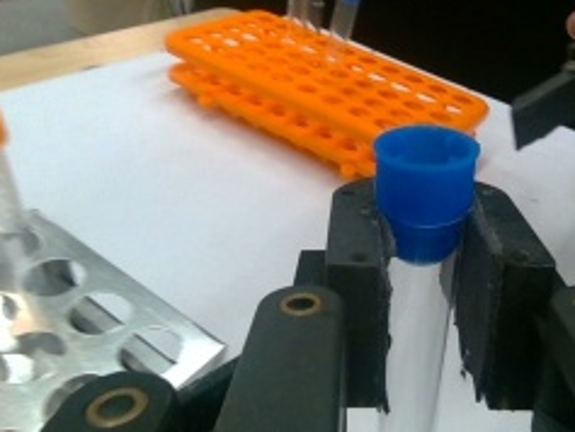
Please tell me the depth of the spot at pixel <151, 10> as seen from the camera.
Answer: 1845mm
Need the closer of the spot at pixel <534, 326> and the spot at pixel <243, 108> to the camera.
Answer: the spot at pixel <534, 326>
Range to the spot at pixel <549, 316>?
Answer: 70mm
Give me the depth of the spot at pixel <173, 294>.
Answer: 288mm
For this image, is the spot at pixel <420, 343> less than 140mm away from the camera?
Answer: yes
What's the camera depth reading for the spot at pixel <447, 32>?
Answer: 1127mm
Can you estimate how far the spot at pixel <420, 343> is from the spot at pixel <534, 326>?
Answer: 29mm
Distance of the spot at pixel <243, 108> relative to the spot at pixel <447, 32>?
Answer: 870mm
